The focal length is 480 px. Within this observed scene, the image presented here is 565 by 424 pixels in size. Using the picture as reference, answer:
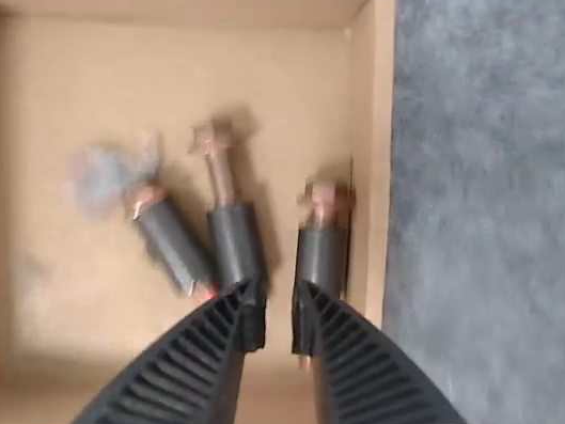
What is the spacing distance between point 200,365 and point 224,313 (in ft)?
0.062

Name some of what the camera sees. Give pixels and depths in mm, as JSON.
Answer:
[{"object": "black sleeve", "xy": [236, 237], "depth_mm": 181}, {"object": "wall", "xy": [372, 160], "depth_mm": 165}, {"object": "cardboard box", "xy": [372, 116], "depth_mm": 165}]

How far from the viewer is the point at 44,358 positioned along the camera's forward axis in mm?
205

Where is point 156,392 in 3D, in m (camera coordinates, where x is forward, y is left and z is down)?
(0.090, 0.023, 0.033)

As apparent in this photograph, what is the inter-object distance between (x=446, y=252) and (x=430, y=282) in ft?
0.047

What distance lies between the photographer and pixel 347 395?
8.9cm

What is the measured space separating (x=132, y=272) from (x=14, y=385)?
67 mm

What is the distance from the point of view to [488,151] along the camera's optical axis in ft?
0.658

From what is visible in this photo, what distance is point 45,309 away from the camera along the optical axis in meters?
0.204

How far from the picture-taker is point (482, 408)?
20.7cm

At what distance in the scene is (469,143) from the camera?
19.5 centimetres

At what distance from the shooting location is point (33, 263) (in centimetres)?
20.4

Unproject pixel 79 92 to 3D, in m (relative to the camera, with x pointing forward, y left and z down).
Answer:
(0.197, 0.081, -0.048)

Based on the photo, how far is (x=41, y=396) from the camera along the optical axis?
0.198m

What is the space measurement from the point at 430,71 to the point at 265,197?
0.276 feet
